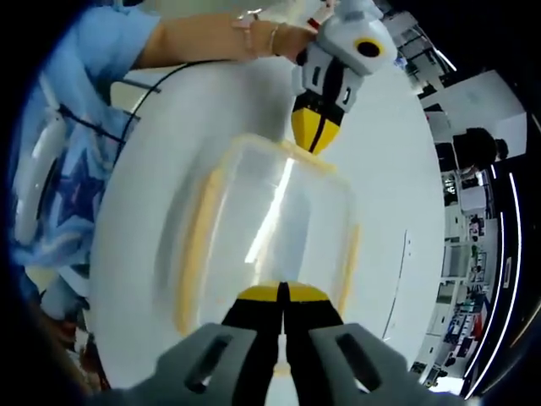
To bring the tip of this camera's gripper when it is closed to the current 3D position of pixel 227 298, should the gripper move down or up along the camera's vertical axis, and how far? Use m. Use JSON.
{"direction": "down", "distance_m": 0.048}

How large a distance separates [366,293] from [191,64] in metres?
0.490

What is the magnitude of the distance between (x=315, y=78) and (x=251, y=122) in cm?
10.5

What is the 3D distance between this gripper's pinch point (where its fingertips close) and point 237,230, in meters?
0.090

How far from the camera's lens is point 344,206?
27.0cm

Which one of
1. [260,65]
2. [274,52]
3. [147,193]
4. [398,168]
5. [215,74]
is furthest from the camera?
[398,168]

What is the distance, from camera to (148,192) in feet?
0.492

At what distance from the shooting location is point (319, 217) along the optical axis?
0.798ft

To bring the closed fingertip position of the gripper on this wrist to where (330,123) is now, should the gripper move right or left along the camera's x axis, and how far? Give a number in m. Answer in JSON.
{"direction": "right", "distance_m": 0.039}

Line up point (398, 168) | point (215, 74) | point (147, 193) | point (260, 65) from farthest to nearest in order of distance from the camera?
point (398, 168)
point (260, 65)
point (215, 74)
point (147, 193)

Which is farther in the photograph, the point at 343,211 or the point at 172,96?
the point at 343,211

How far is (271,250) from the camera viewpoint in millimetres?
205

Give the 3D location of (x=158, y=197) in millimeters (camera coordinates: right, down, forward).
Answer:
(-128, -8, 155)

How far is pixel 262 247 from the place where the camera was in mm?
200

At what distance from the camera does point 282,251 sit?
8.30 inches

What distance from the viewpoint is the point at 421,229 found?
43.4 centimetres

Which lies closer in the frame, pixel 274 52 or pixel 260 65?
pixel 274 52

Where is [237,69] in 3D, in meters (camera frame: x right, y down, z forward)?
(-0.070, -0.216, 0.219)

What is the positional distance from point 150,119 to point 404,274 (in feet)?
1.925

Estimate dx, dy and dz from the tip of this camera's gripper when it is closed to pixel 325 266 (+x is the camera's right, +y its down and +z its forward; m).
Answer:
(0.051, 0.031, 0.109)

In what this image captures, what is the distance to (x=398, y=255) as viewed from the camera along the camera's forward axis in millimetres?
341

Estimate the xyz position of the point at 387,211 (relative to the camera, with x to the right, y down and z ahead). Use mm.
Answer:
(229, 15, 333)

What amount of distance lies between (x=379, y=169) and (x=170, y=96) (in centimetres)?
40.3

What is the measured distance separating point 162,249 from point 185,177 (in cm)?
8.1

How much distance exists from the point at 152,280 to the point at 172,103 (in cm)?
21.1

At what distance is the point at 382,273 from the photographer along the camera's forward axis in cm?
30.2

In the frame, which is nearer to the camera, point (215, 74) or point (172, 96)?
point (172, 96)
